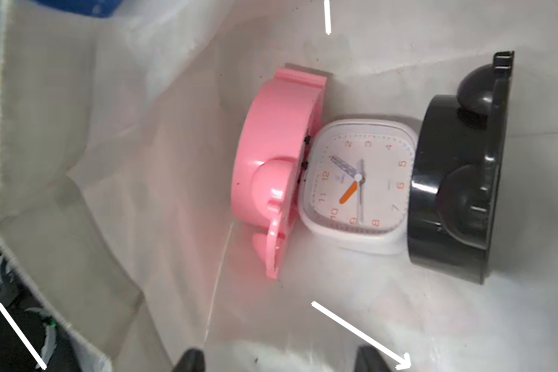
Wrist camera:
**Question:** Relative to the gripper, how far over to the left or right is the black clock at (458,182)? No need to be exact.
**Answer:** The left/right displacement of the black clock at (458,182) relative to the tool tip is 9 cm to the right.

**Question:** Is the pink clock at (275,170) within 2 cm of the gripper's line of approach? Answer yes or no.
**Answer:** no

